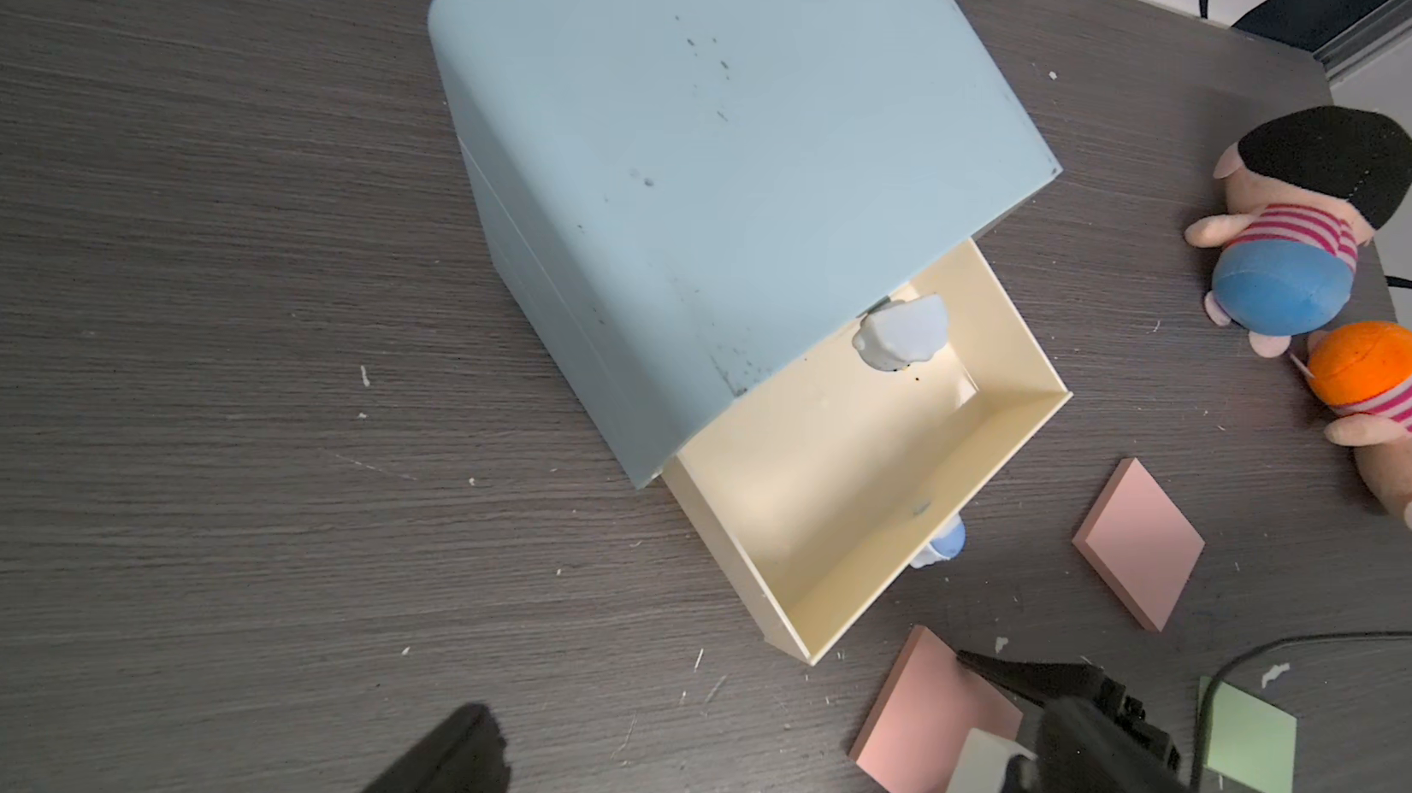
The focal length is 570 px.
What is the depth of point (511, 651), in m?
0.265
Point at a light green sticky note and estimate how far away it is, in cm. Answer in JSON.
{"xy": [1250, 729], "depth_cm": 38.4}
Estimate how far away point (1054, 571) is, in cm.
37.0
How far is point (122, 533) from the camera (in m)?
0.232
